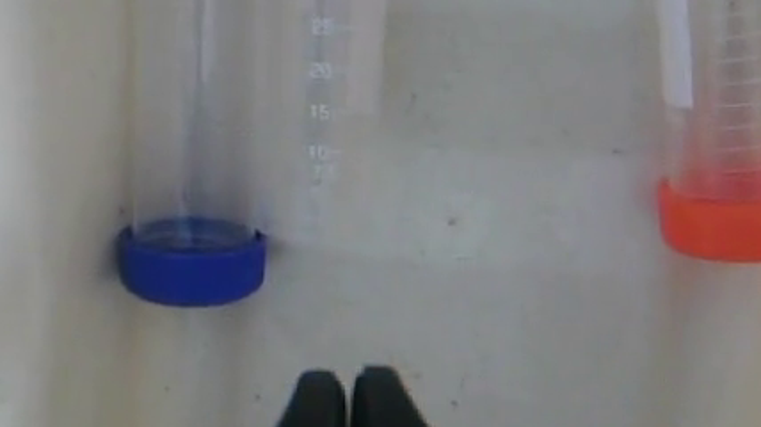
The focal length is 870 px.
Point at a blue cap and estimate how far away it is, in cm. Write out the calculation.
Pixel: (180, 260)
Opposite edges: (118, 262), (265, 262)
Size in pixels = 265 − 118 = 147 px
True size ≈ 3.5 cm
Distance = focal length × true size / size in pixels = 870 × 3.5 / 147 = 20.7 cm
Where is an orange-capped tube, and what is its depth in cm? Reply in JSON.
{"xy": [744, 189], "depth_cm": 18.3}
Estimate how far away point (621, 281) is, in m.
0.215
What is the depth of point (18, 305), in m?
0.177
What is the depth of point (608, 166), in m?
0.209
